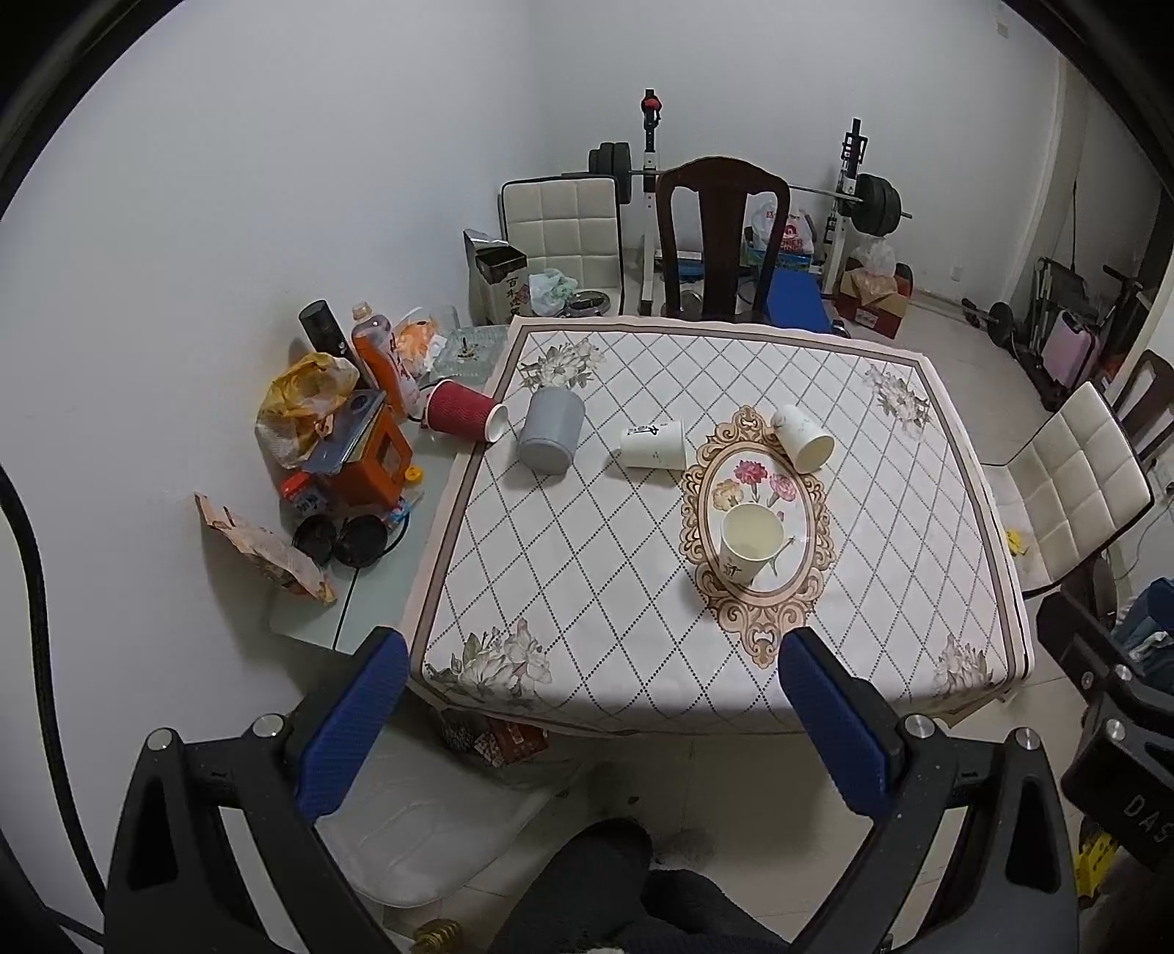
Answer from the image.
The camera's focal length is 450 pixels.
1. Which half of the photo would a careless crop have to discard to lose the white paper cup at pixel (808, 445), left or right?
Right
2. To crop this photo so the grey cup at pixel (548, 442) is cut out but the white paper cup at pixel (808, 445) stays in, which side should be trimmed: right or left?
Left
